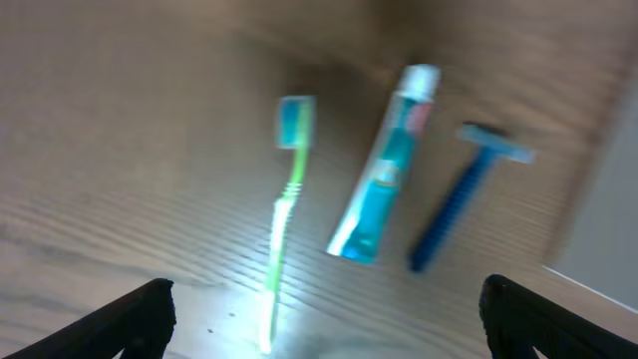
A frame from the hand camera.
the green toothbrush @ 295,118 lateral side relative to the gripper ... Left
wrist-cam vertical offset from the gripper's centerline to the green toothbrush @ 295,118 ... Up 1.0 cm
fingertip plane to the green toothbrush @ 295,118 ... 15.7 cm
